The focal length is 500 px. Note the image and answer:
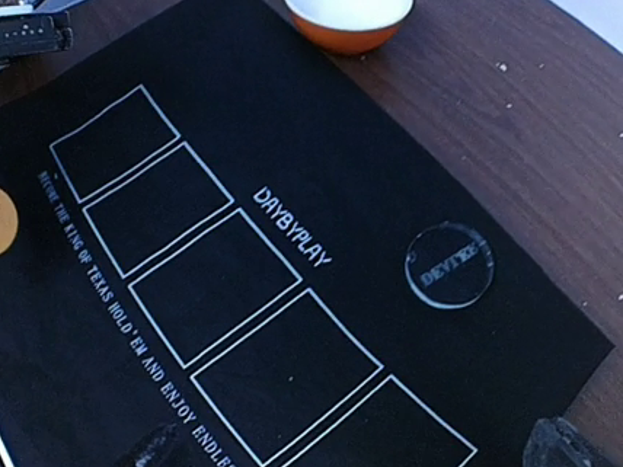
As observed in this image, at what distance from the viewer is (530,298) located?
0.315 metres

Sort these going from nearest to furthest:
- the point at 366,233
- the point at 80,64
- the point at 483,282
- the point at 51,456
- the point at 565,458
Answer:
the point at 565,458 → the point at 51,456 → the point at 483,282 → the point at 366,233 → the point at 80,64

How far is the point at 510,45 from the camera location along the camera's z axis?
1.520ft

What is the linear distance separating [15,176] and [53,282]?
10.8 cm

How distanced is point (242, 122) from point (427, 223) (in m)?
0.165

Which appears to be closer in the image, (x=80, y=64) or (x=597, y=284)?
(x=597, y=284)

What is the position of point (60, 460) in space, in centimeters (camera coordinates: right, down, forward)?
(-15.5, 14.0, 25.6)

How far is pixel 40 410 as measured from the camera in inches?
10.64

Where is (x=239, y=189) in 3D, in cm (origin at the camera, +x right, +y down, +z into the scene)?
(-5.2, -3.1, 35.5)

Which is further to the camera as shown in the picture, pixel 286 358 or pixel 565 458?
pixel 286 358

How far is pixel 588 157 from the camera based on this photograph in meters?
0.390

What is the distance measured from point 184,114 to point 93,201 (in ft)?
0.337

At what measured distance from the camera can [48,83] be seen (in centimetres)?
40.5

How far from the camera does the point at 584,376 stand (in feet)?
0.924

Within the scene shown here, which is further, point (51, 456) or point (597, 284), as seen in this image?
point (597, 284)

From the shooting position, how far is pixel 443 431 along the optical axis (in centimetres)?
27.2

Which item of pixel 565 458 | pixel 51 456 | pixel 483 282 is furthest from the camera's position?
pixel 483 282

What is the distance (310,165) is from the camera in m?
0.367

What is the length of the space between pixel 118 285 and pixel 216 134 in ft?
0.459

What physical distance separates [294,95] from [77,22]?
0.273m

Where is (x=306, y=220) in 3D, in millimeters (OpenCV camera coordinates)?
(-3, -9, 344)

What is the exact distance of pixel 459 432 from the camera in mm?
270

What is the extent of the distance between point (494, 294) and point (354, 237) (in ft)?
0.339
